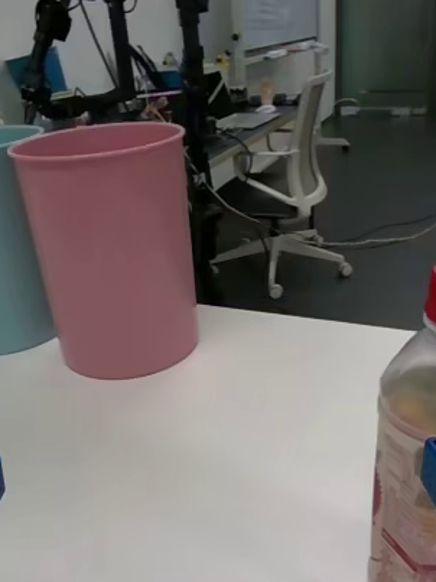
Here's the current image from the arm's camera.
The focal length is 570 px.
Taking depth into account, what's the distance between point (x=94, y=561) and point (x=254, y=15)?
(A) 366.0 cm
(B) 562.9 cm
(A) 366.0 cm
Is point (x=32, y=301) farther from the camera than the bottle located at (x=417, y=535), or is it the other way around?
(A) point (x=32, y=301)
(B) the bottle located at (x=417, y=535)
(A) point (x=32, y=301)
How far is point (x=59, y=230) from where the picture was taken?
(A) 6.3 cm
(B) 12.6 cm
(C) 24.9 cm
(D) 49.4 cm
(D) 49.4 cm
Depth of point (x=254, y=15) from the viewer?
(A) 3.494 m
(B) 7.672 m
(A) 3.494 m
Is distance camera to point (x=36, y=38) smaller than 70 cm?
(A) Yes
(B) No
(B) No
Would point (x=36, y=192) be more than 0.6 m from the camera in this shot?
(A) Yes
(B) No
(B) No
